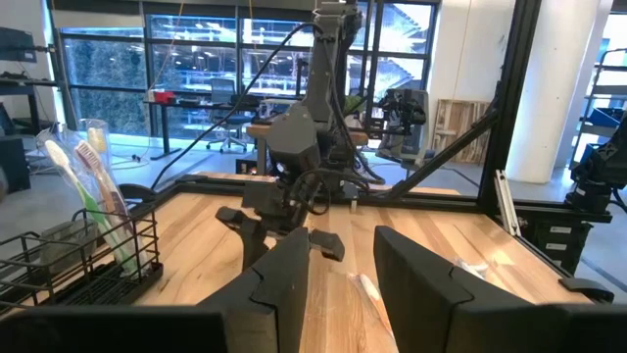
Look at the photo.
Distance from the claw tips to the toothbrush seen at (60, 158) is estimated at three hundred sixty-seven millimetres.
